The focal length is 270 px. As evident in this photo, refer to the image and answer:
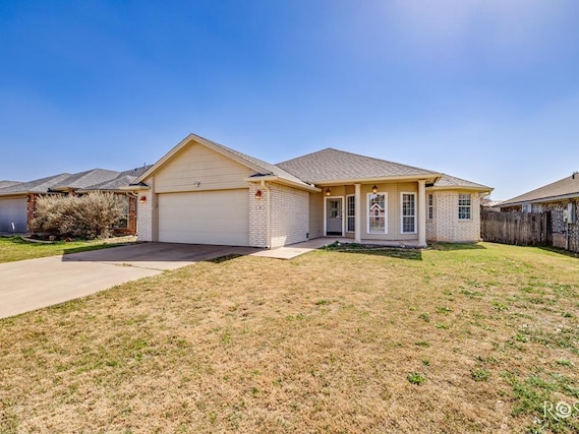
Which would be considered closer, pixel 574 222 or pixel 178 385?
pixel 178 385

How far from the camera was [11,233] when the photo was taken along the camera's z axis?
17.6 metres

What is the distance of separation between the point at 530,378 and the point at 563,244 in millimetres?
14683

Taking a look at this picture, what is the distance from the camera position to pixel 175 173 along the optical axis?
38.1 feet

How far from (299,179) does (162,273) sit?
789 centimetres

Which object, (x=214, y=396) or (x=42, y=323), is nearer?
(x=214, y=396)

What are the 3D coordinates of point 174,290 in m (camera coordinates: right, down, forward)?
(-2.23, 1.41, 5.09)

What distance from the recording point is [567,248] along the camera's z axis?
12288 millimetres

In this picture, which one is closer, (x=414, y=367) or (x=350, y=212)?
(x=414, y=367)

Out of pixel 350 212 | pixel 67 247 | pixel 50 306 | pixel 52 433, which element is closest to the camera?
pixel 52 433

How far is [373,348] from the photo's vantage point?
118 inches

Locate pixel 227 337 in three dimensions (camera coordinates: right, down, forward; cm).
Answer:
(-76, 148, 323)

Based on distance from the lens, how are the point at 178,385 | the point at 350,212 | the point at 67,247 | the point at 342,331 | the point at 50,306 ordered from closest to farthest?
the point at 178,385
the point at 342,331
the point at 50,306
the point at 67,247
the point at 350,212

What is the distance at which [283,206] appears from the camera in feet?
35.7

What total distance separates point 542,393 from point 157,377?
132 inches

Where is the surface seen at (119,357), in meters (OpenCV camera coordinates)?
(-1.79, 1.48, 2.76)

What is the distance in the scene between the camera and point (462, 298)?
15.7 ft

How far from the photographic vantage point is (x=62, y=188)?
17382 millimetres

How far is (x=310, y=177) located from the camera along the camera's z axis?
13.1 meters

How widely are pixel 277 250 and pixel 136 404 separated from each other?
7.75 m

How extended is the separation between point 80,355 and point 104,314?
1.20m

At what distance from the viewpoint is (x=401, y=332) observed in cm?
339

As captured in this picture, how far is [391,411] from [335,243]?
9639 millimetres
